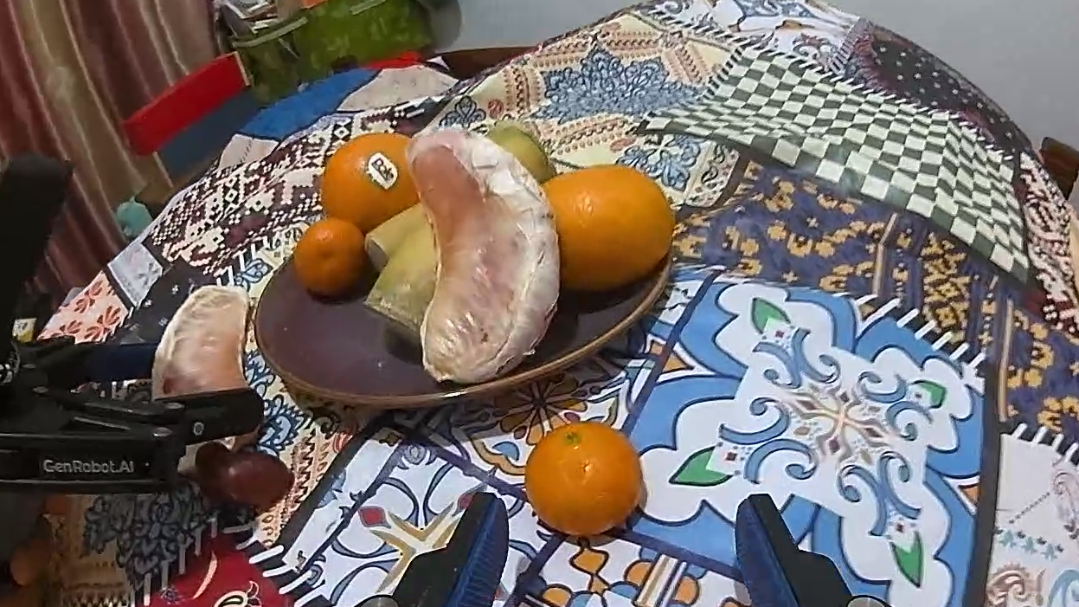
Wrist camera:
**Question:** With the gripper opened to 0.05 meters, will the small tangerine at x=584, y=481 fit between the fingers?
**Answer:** Yes.

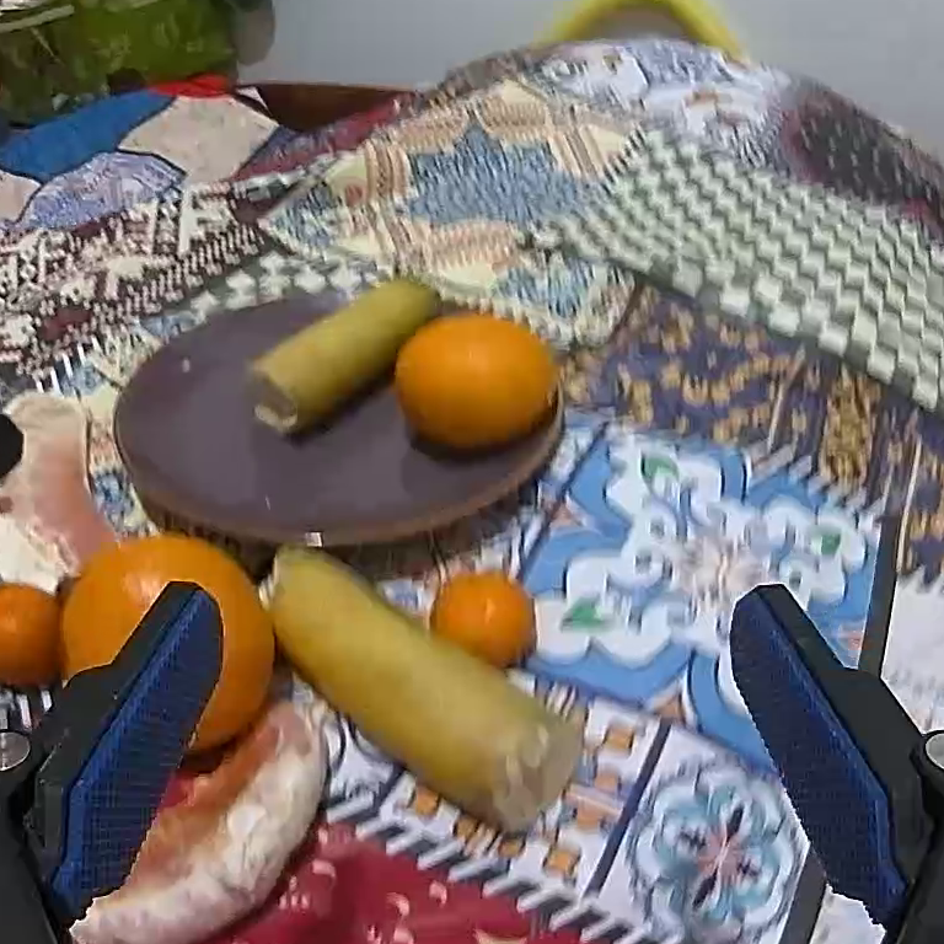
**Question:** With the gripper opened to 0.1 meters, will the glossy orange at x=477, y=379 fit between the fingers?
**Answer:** Yes.

